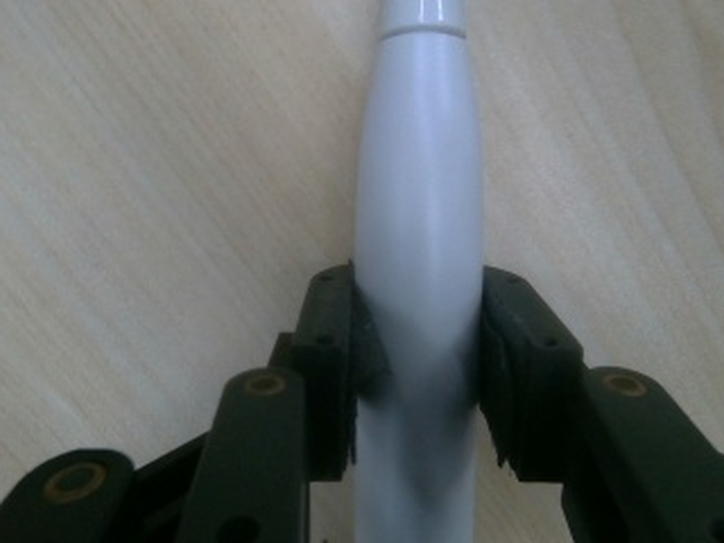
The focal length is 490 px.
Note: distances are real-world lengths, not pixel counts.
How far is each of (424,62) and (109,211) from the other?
7.5cm

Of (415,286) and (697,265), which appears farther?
(697,265)

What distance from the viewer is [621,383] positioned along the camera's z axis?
6.8cm

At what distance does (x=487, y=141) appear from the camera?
0.356 feet

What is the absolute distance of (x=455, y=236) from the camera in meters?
0.08

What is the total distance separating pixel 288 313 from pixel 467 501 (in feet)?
0.18

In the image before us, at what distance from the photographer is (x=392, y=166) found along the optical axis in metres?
0.08

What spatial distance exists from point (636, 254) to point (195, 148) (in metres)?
0.10

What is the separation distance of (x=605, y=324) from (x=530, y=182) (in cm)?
4.0

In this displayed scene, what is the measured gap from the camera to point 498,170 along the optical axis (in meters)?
0.11

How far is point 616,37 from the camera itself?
0.344 feet

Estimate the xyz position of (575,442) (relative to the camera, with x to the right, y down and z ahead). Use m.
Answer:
(0.031, 0.024, 0.069)

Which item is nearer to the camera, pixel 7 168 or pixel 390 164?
pixel 390 164

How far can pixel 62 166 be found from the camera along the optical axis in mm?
107

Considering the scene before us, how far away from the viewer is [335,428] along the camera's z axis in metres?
0.07

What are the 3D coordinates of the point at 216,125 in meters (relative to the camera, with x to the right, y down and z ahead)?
(-0.031, -0.032, 0.106)

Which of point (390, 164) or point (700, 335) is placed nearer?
point (390, 164)
